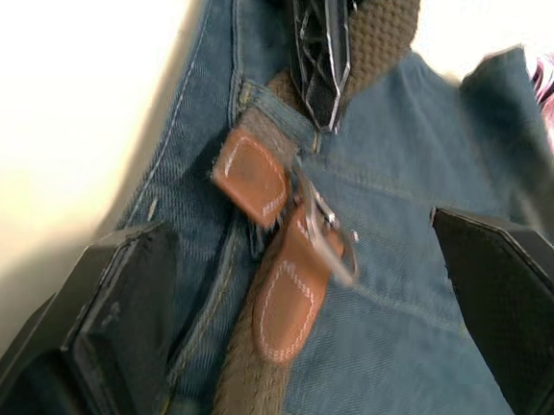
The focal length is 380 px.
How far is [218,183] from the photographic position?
0.377 ft

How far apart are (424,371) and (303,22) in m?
0.17

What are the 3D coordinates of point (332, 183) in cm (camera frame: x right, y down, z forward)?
(2.8, -1.3, 19.5)

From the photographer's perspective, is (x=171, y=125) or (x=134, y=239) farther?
(x=171, y=125)

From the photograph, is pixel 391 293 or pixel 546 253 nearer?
pixel 546 253

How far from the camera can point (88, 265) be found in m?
0.07

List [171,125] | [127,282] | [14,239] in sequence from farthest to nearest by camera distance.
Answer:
[171,125] → [14,239] → [127,282]

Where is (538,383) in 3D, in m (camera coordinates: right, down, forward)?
(0.045, 0.030, 0.064)

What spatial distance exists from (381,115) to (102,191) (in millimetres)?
197

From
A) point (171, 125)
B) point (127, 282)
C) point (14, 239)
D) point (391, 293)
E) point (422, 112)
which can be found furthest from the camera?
point (422, 112)

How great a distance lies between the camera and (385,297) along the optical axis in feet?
0.60

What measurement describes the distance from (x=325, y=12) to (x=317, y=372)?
0.471 feet

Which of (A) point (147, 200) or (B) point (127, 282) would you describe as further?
(A) point (147, 200)

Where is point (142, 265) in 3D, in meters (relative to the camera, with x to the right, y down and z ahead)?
(-0.026, 0.011, 0.072)

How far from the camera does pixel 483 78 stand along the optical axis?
13.52 inches

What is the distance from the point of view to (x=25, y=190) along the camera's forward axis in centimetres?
11.1

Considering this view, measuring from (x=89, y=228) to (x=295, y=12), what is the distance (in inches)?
4.81

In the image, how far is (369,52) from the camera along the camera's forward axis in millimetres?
170

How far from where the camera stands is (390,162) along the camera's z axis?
0.797ft

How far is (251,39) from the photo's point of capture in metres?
0.18

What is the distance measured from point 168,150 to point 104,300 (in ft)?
0.26

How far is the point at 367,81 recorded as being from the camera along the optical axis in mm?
176

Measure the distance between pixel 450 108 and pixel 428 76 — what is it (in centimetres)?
3.4
